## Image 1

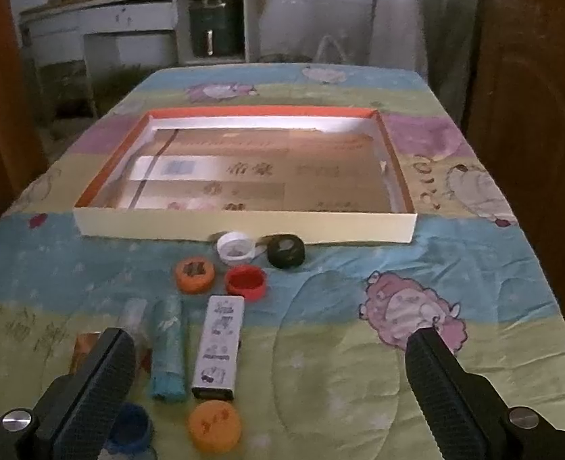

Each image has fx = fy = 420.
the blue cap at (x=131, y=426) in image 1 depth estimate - 0.214m
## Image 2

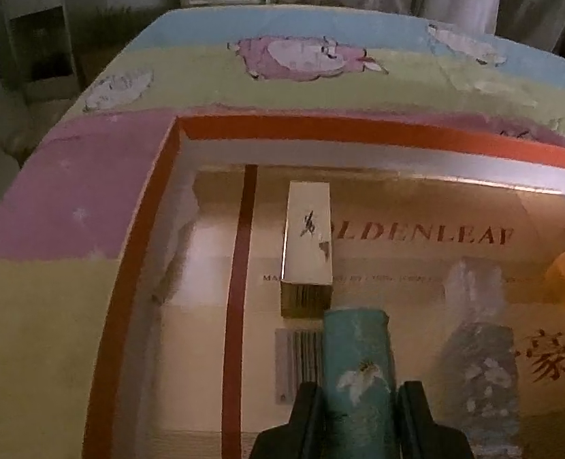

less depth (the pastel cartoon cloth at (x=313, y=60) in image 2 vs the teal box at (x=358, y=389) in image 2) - the teal box
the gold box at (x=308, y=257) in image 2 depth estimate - 0.150m
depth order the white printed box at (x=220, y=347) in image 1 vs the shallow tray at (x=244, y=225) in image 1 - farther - the shallow tray
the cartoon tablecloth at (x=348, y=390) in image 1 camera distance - 0.242m
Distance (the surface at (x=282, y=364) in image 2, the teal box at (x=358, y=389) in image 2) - 0.034m
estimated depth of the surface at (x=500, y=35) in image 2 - 1.295m
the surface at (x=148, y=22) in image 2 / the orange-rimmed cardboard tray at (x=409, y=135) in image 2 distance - 1.787m
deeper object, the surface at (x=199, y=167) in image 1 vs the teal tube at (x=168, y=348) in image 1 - the surface at (x=199, y=167) in image 1
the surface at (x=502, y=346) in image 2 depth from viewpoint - 0.121m
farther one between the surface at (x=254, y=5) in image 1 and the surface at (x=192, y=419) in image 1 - the surface at (x=254, y=5) in image 1
